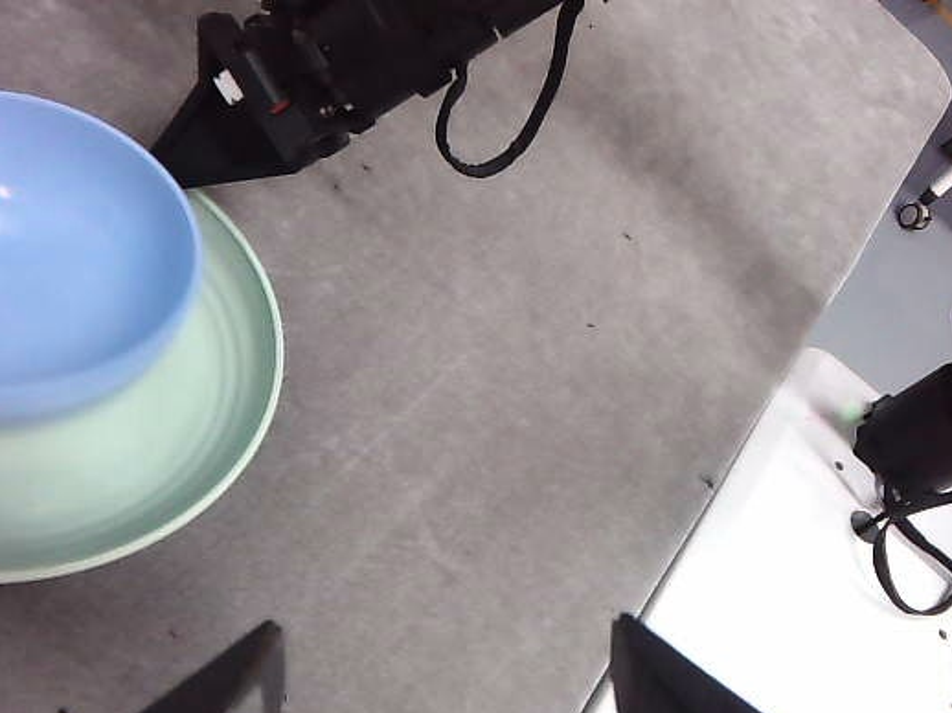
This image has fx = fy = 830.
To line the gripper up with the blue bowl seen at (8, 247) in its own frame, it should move 16 centimetres to the left and 3 centimetres up.
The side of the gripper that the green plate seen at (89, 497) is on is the left.
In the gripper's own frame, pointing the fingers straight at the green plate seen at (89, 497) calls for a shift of 13 centimetres to the left and 5 centimetres down.
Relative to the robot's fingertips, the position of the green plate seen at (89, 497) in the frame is higher.
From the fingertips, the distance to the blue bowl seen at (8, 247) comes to 26 centimetres.
